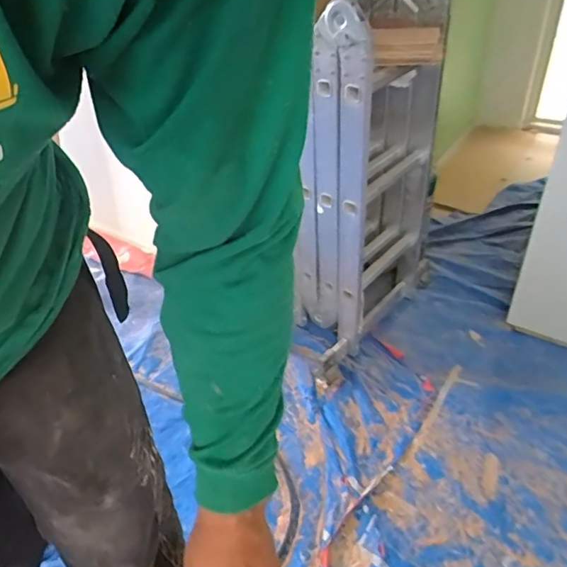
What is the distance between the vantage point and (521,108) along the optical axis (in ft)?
7.972

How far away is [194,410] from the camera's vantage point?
1.319 feet

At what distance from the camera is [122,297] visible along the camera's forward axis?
53.9 centimetres

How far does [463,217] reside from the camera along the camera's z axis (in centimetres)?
210.1

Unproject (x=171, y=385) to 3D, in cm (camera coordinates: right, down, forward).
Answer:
(-34.8, 31.2, 154.3)

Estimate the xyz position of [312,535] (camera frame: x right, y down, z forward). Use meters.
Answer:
(0.062, 0.564, 1.163)

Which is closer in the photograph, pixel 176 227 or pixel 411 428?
pixel 176 227

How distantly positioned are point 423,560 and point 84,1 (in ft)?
4.039

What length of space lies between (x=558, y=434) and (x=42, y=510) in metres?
1.275

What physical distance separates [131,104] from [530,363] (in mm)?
1580

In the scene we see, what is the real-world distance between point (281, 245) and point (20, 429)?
1.047 feet

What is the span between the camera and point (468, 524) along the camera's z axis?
117.2 cm

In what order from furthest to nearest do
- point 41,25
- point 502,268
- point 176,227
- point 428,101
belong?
1. point 502,268
2. point 428,101
3. point 176,227
4. point 41,25

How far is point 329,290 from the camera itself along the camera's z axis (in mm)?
1454

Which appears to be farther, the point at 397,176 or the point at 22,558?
the point at 397,176

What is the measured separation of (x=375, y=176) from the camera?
58.04 inches

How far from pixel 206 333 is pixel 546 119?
253.4cm

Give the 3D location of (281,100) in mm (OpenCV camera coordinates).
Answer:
(-1, -91, 248)

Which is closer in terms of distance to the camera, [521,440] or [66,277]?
[66,277]

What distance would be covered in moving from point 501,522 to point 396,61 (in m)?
1.053

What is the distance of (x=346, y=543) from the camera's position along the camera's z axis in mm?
1144

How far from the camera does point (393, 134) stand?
1.392 m

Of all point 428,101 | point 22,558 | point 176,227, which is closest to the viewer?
point 176,227
